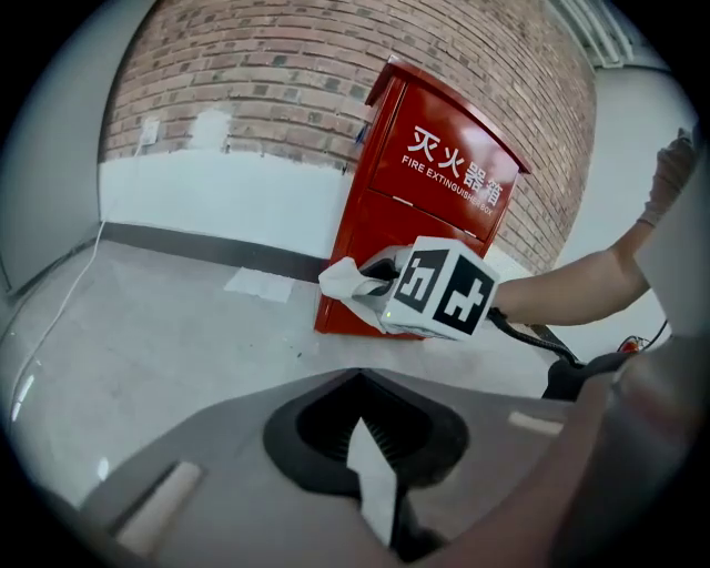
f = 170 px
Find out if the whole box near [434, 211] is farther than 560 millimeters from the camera No
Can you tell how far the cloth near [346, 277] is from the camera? Somewhere near 257 millimeters.
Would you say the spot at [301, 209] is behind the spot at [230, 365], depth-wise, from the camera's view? Yes
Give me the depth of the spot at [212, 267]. 430 millimeters, roughly.
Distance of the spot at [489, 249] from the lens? I'd say 649 millimeters.
